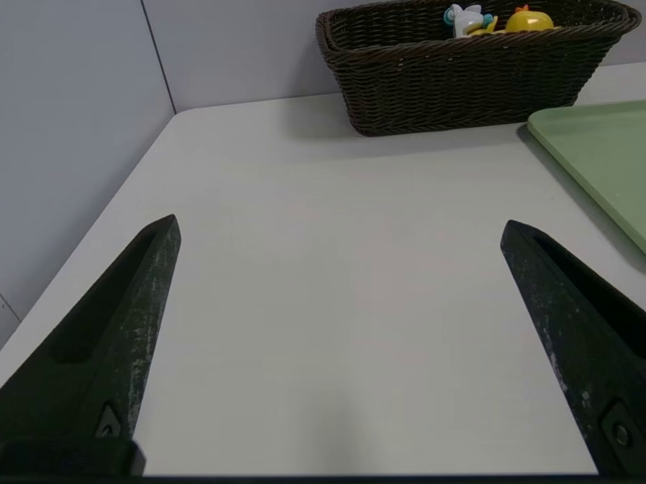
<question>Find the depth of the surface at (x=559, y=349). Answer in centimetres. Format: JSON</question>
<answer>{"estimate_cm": 9.6}</answer>
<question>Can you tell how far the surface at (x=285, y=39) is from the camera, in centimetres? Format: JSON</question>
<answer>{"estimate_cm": 57.4}</answer>
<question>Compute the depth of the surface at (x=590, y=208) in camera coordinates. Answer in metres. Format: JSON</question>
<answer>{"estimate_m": 0.340}</answer>
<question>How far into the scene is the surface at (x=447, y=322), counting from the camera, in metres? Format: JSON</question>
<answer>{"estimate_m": 0.262}</answer>
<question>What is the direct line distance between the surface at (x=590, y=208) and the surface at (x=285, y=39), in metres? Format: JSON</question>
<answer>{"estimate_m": 0.423}</answer>
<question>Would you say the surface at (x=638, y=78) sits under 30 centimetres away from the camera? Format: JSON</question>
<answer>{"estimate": false}</answer>
